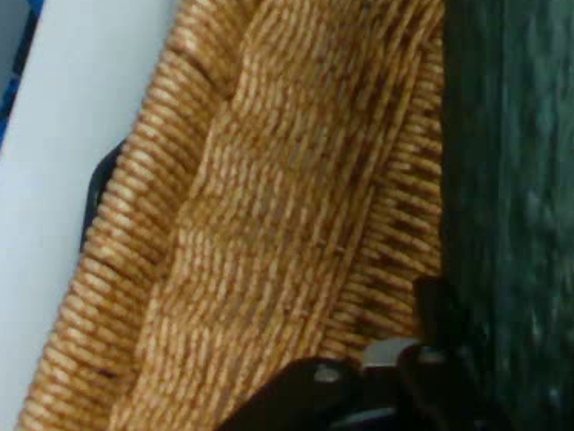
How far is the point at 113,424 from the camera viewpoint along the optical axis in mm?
238

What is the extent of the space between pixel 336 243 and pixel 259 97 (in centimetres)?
4.3

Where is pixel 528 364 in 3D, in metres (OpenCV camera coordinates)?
(0.039, 0.024, 0.150)

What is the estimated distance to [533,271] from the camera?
148 millimetres

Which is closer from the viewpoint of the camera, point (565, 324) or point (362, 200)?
point (565, 324)

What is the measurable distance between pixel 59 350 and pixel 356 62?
0.338ft

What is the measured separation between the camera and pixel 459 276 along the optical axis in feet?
0.508

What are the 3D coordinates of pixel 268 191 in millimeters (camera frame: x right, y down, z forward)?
(-5, -6, 243)

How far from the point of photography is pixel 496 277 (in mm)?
149

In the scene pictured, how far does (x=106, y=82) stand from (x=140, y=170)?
5.2cm

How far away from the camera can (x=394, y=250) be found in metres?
0.245

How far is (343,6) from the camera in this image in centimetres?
24.4

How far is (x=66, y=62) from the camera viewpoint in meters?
0.276

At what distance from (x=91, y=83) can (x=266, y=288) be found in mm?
82

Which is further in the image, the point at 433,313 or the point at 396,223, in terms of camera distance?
the point at 396,223

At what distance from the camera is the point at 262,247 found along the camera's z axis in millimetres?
244

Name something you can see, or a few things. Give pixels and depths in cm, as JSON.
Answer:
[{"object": "cucumber", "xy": [537, 100], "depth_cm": 14.2}, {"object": "woven basket wall", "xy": [256, 191], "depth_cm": 24.3}]

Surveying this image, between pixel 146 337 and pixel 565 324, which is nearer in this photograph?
pixel 565 324
